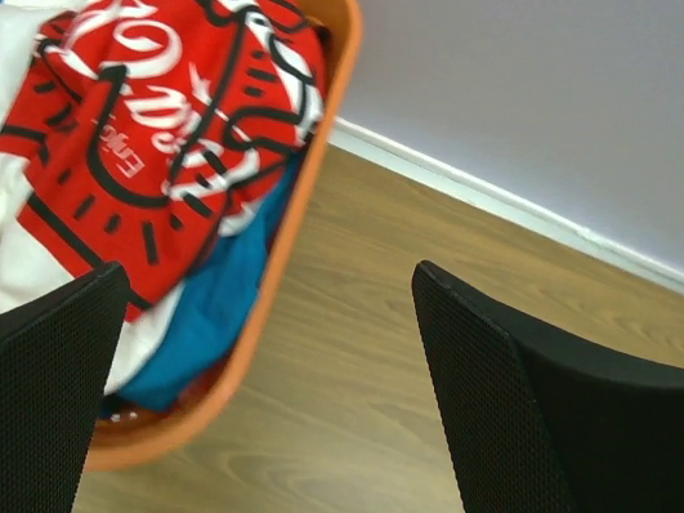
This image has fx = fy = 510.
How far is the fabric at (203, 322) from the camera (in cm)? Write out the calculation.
Actual size ≈ 16.7 cm
Edge pixels: (151, 409), (298, 168)
Apparent size = √((298 - 151)² + (409 - 168)²) = 282 px
Depth = focal length · actual size / apparent size = 510 · 16.7 / 282 = 30.2 cm
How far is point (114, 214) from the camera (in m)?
0.280
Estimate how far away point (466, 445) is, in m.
0.106
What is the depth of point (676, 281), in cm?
57.6
